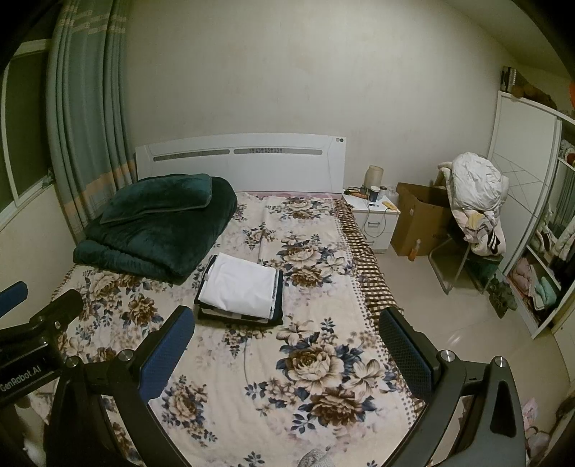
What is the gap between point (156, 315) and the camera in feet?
2.744

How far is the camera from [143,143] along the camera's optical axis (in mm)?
1597

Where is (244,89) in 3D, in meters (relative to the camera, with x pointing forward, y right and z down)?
(1.361, -0.303, -1.176)

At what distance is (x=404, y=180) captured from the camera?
1.795 metres

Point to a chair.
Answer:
(464,252)

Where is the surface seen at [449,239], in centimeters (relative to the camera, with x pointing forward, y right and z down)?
(167.4, 156.2, -5.0)

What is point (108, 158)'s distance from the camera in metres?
1.370

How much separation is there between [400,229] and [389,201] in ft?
1.026

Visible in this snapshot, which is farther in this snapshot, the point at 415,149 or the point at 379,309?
the point at 415,149

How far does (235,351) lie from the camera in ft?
2.483

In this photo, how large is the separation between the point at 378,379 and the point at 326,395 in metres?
0.201

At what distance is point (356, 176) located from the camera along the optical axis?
1.789 m

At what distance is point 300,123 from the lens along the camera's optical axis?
1.521 meters

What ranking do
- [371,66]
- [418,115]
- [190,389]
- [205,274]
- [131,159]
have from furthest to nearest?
[131,159]
[418,115]
[371,66]
[205,274]
[190,389]

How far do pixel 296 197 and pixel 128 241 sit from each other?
1287 millimetres

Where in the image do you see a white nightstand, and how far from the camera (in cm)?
(374,219), 174.2 cm

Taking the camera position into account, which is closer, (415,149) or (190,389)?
(190,389)

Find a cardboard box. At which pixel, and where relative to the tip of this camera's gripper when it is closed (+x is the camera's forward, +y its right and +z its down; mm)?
(417, 223), offset (1576, 1177, -227)

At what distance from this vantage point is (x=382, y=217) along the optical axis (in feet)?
5.674

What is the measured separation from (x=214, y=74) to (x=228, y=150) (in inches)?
26.30
